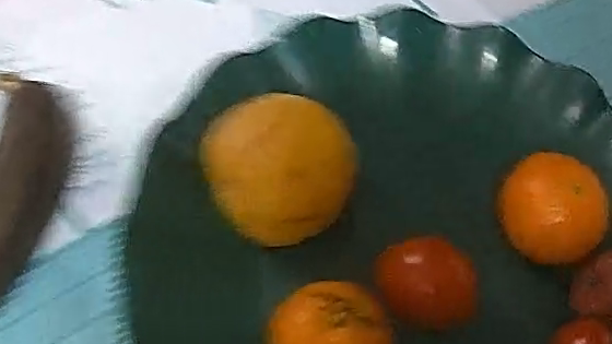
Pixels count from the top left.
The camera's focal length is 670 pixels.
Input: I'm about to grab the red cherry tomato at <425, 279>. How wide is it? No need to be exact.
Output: 35mm.
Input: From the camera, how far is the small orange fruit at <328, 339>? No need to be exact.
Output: 214mm.
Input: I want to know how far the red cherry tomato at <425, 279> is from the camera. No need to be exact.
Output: 226mm.
